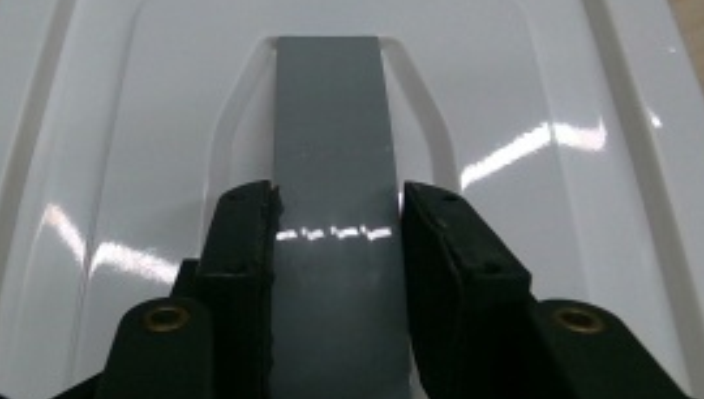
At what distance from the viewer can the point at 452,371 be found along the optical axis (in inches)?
3.14

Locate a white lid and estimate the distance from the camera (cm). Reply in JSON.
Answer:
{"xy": [61, 152], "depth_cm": 17.1}

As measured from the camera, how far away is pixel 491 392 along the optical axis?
3.19 inches

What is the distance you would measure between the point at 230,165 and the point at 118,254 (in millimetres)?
42

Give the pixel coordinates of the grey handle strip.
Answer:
[329, 113]

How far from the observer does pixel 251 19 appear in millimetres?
193

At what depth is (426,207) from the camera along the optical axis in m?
0.10

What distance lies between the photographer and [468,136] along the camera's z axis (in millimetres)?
182

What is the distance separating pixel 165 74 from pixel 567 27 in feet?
0.46

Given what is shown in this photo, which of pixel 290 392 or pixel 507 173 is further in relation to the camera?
pixel 507 173

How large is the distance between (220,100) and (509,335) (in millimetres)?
129

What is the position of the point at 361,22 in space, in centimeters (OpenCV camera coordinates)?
(0.3, -6.0, 19.2)

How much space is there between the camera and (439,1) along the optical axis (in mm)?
201

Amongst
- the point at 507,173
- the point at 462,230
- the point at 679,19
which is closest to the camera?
the point at 462,230

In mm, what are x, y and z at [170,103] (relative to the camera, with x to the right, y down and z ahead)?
(-59, -31, 178)

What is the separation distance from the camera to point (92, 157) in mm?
171

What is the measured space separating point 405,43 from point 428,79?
16mm

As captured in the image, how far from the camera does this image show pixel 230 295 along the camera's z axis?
75 millimetres
